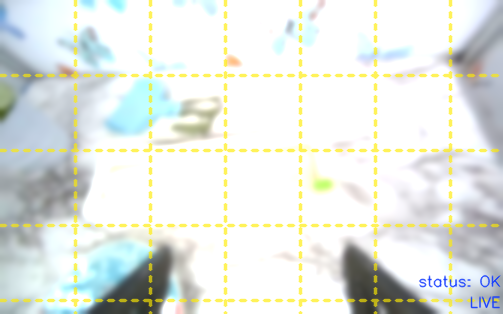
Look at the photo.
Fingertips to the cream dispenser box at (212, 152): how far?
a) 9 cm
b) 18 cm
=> b
